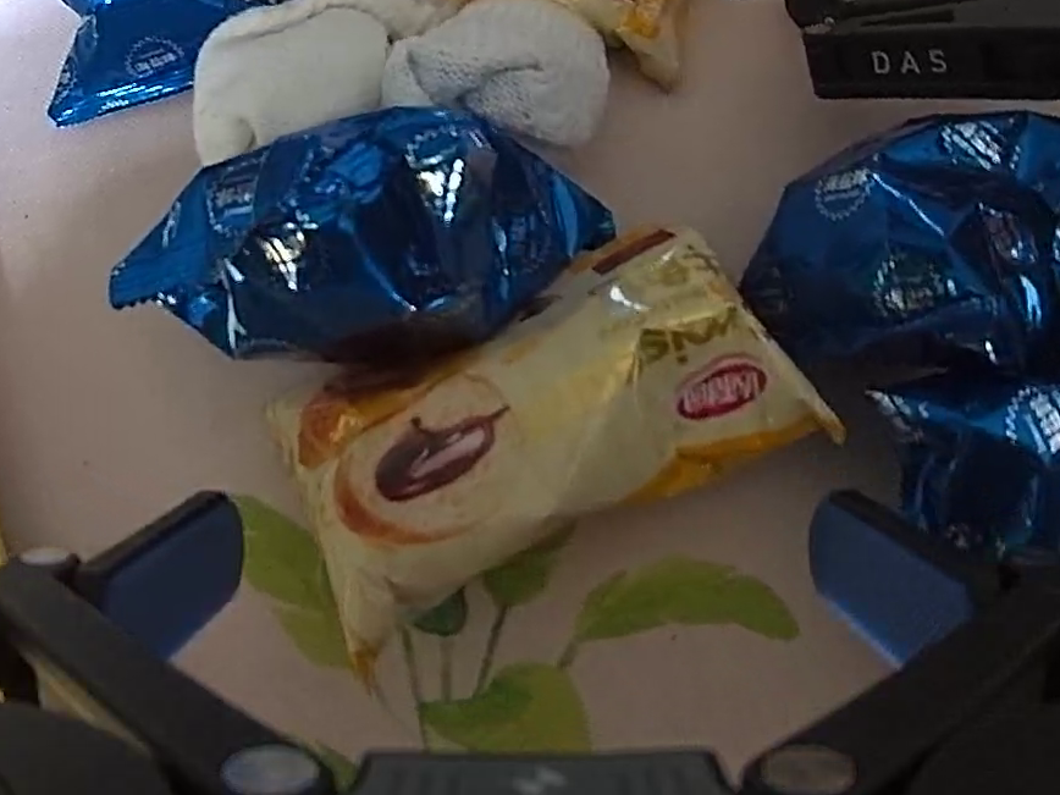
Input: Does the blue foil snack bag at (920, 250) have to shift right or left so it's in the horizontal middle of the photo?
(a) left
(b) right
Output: (a) left
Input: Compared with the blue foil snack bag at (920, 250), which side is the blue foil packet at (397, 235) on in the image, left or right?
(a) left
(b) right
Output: (a) left
